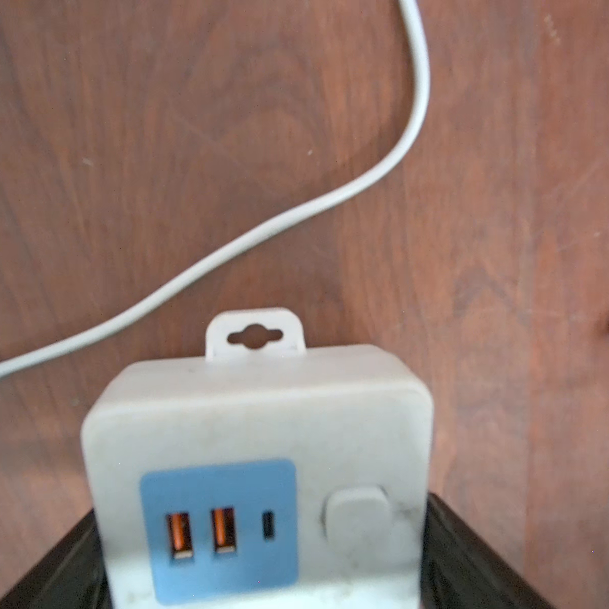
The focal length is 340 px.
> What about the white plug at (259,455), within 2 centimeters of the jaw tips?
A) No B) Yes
A
